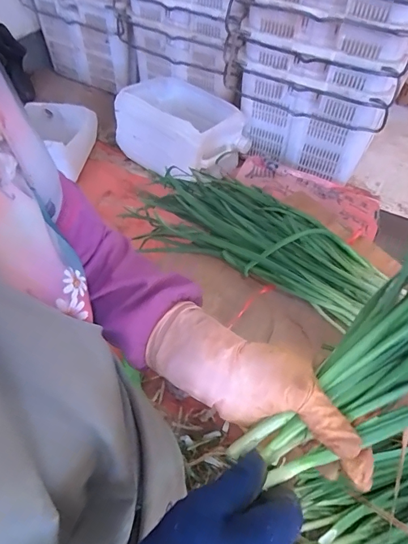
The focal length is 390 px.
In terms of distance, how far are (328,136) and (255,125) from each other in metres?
0.247

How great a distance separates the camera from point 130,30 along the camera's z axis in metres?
1.392

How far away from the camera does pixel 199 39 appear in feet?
4.252

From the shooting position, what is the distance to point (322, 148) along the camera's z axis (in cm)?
130.7

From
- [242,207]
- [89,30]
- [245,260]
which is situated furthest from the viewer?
[89,30]

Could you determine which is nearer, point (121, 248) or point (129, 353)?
point (129, 353)

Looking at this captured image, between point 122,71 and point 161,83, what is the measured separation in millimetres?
263

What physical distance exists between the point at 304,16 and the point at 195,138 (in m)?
0.410

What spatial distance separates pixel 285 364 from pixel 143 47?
1476mm

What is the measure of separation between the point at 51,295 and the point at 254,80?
3.706ft

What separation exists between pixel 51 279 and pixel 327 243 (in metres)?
0.490

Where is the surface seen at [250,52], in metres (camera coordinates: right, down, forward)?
(0.136, -0.638, 1.147)

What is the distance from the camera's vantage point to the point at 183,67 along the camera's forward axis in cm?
140.4

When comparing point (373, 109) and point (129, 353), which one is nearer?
point (129, 353)

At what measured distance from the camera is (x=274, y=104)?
49.34 inches

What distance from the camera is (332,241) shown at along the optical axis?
2.102ft

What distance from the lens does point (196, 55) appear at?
1352 millimetres

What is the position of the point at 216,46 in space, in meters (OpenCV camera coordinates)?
(0.039, -0.729, 1.275)

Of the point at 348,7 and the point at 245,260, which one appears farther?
the point at 348,7

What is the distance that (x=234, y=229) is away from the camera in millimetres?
663

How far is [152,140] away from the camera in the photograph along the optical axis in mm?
1248

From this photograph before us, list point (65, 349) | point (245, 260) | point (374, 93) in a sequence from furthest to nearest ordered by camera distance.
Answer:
1. point (374, 93)
2. point (245, 260)
3. point (65, 349)

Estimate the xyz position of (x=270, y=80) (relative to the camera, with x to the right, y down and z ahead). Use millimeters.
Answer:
(196, -569, 1171)
